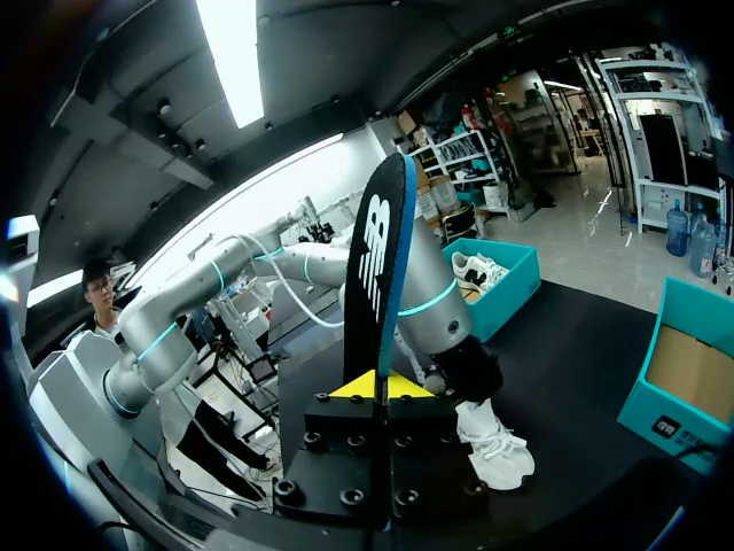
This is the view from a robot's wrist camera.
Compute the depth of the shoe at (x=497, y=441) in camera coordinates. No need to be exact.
1 foot
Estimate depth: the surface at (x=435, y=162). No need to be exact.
14 feet
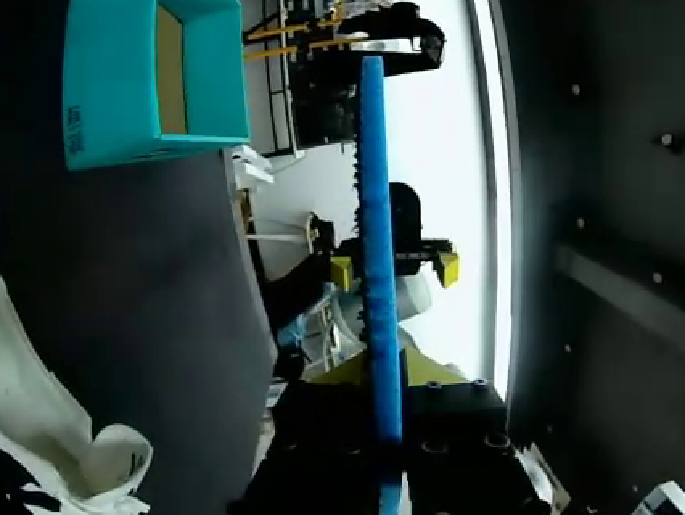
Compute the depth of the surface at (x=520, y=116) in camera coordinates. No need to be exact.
9 feet
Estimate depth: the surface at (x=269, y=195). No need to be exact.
10 feet
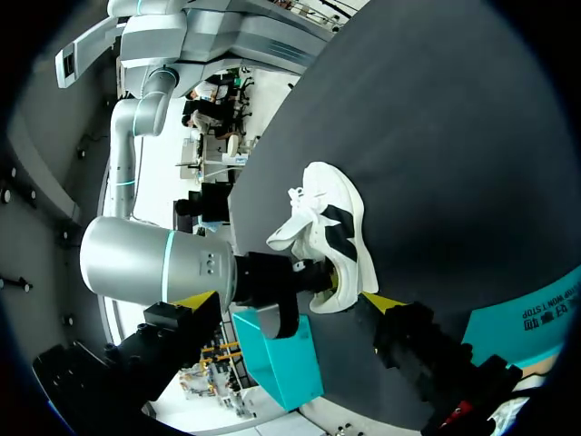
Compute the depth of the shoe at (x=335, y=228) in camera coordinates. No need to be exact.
1 foot
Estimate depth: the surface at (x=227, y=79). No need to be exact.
9 feet
